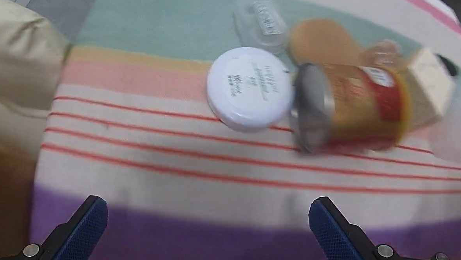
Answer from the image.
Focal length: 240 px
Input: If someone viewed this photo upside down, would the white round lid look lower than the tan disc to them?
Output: No
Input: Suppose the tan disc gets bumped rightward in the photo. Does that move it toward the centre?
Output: No
